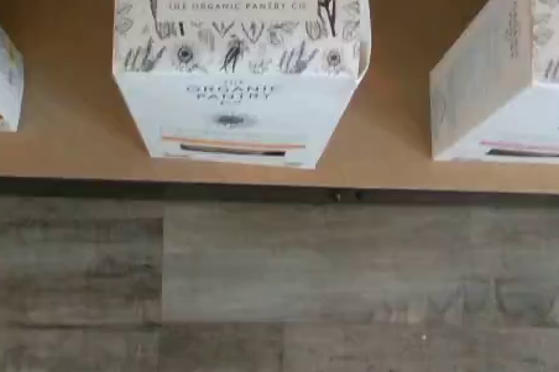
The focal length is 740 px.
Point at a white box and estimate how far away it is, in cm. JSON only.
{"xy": [233, 73], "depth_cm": 36.0}
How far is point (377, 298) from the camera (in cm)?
59.0
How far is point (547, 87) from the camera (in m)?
0.360
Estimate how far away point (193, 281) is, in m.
0.597
